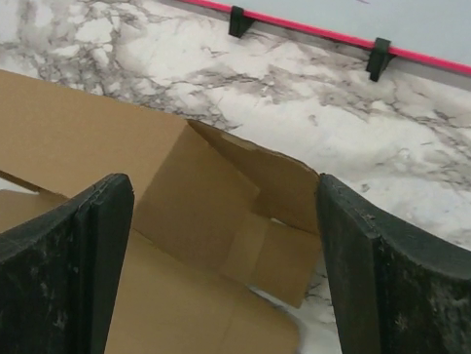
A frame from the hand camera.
Tell the distance of the fingers tips to the box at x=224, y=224. Answer: Right now, the box is 105 millimetres from the gripper tips.
